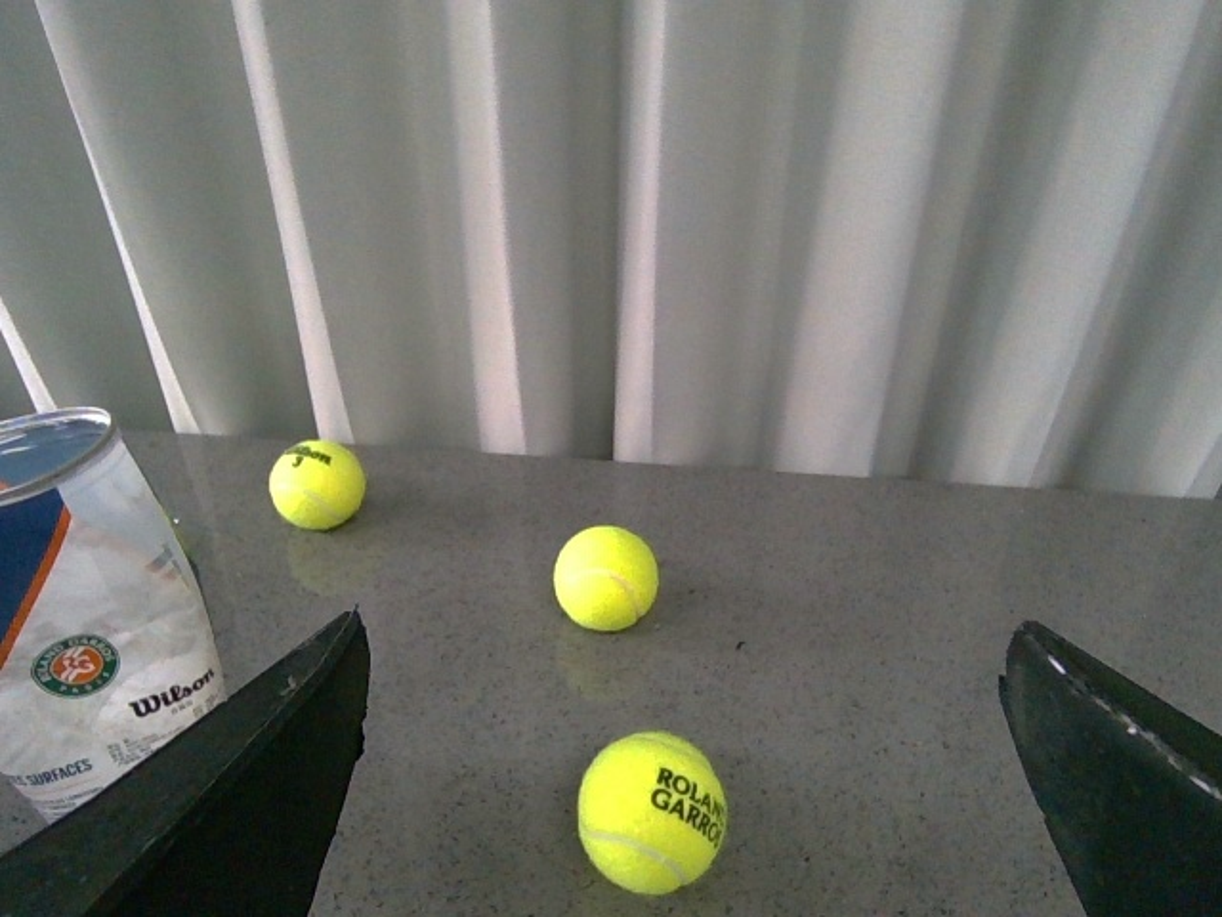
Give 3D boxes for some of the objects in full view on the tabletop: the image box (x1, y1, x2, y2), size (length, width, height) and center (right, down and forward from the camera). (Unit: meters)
1. yellow tennis ball: [577, 732, 727, 894], [0.060, 0.054, 0.067], [0.018, 0.168, 0.336] m

